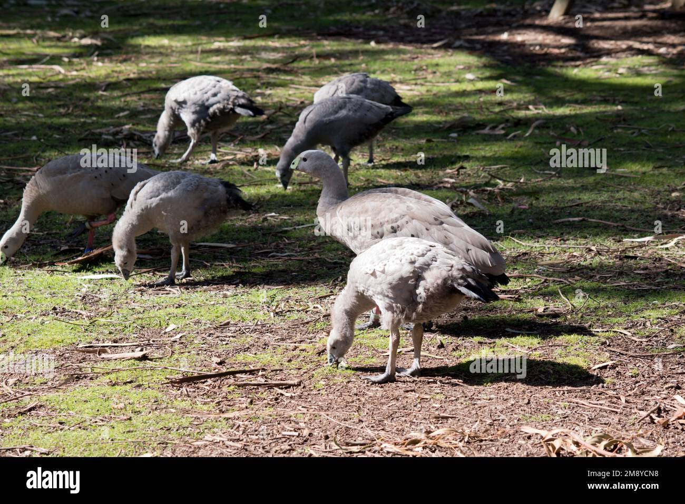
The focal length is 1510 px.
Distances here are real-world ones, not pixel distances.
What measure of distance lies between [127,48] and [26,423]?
900 inches

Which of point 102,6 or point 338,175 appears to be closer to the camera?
point 338,175

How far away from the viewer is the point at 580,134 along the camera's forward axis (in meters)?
20.5

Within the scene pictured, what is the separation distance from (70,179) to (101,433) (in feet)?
20.1

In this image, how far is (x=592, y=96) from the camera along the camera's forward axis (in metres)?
24.5

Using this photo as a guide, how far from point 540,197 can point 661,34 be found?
15283mm

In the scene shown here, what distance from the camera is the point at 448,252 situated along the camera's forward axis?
9172 millimetres

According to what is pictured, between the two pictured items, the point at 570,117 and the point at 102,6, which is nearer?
the point at 570,117

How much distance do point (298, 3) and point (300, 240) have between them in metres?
25.3

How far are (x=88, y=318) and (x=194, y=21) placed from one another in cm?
2447

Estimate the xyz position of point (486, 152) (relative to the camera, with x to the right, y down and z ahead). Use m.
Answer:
(1.90, -1.32, 19.94)

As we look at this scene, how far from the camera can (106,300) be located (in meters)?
12.4

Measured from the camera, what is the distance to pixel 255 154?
20281 mm

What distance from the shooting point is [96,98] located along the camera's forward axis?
24.6 meters

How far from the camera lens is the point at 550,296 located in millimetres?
11961

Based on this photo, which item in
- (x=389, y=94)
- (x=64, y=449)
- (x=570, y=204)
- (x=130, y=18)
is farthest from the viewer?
(x=130, y=18)

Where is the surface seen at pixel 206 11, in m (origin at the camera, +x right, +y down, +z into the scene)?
(-3.38, -5.95, 37.53)

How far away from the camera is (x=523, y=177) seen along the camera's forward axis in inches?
705

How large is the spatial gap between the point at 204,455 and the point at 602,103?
55.6 feet

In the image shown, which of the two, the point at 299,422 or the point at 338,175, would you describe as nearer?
the point at 299,422

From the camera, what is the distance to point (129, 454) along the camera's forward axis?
7.81 metres

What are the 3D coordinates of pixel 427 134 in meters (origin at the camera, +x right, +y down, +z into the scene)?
(1.22, -1.69, 21.75)

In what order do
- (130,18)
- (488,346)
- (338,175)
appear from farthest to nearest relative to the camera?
(130,18), (338,175), (488,346)
